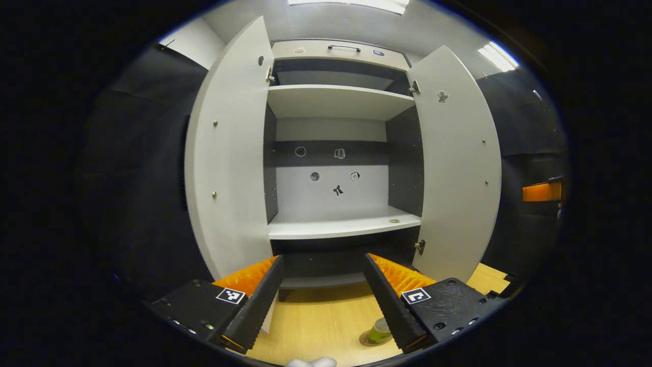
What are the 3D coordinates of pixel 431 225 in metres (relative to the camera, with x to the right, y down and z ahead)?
(0.317, 0.136, 0.430)

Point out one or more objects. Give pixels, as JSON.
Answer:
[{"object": "cabinet", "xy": [338, 48]}, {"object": "coaster", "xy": [368, 339]}, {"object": "table", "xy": [316, 321]}]

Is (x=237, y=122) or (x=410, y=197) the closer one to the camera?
(x=237, y=122)

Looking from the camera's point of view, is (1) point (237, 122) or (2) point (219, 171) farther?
(1) point (237, 122)

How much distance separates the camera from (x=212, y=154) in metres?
0.167

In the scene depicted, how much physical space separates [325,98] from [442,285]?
0.570 metres

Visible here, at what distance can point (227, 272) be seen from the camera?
0.547 ft

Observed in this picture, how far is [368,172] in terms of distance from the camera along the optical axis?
73.2 centimetres

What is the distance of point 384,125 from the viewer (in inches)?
28.14

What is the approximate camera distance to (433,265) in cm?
38.7

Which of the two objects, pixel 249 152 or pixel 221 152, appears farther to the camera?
pixel 249 152

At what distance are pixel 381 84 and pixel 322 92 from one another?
0.351m

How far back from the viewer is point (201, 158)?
14.3 centimetres

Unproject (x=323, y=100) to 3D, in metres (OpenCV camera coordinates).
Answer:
(-0.021, -0.328, 0.482)

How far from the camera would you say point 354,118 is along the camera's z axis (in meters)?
0.672

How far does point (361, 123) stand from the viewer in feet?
2.282

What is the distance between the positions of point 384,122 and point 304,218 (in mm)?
612

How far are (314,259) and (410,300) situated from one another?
63.0cm
